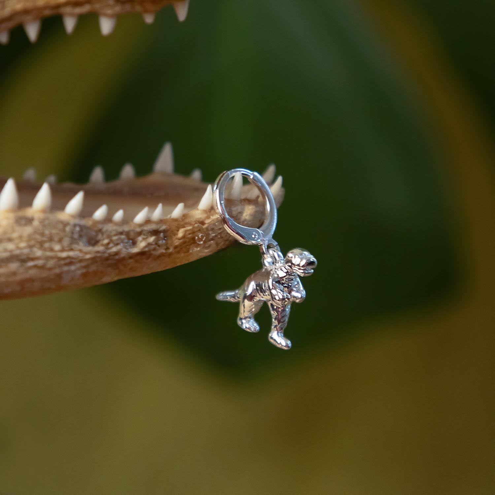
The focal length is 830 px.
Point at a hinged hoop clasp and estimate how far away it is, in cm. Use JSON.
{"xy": [244, 230], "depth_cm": 12.2}
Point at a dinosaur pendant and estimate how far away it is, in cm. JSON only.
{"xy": [274, 265], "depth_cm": 12.2}
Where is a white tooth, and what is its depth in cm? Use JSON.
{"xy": [165, 160], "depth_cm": 15.4}
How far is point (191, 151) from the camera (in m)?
0.187
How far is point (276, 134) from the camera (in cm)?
18.3
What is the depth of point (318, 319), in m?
0.201
